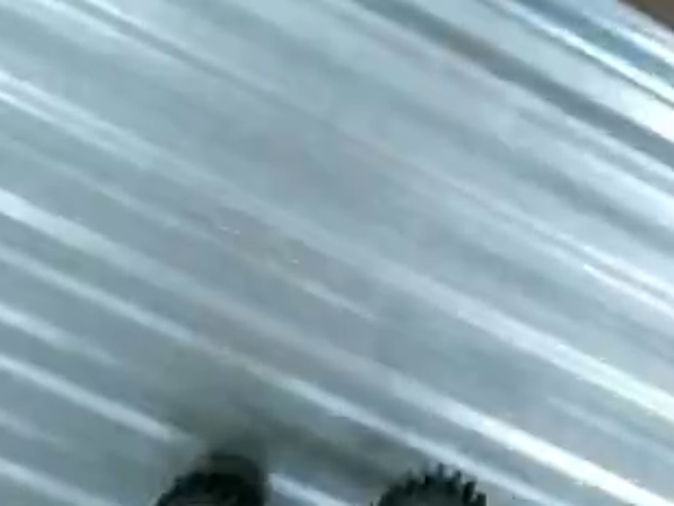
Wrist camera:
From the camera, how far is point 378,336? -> 162 mm.
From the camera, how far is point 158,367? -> 167 mm.
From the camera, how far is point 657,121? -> 156 mm.
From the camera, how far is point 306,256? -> 161 mm.
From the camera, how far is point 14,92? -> 163 mm.
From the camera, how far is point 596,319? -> 158 mm.
